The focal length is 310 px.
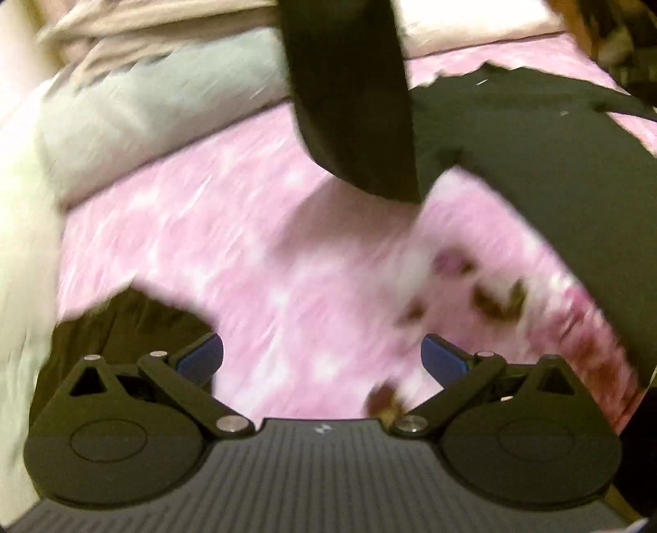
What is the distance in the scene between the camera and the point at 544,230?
32.5cm

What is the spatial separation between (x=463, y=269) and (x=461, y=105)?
333 millimetres

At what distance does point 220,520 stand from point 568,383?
97 millimetres

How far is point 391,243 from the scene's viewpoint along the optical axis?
355 millimetres

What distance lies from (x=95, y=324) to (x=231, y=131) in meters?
0.418

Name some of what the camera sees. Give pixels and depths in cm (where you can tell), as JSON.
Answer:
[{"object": "black sleeve", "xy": [353, 103]}, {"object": "black shirt", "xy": [534, 164], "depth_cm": 37.2}, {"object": "brown garment", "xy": [123, 324], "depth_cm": 35.4}, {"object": "pink flowered bedspread", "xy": [255, 263], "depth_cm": 37.0}]

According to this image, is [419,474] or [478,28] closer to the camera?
[419,474]

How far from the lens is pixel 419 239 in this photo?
1.154ft

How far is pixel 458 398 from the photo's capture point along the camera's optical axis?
7.2cm

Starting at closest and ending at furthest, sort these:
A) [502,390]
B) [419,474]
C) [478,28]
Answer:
[419,474] → [502,390] → [478,28]

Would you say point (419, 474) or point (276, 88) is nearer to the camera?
point (419, 474)

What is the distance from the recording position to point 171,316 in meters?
0.350

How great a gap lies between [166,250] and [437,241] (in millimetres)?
374

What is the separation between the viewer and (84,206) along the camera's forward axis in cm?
52.7

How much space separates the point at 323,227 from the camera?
1.251ft

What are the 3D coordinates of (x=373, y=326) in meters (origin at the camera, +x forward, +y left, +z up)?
(0.313, -0.050, -0.058)

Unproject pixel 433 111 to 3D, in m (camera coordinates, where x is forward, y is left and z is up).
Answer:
(0.456, -0.188, 0.273)

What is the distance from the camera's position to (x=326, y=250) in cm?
36.4
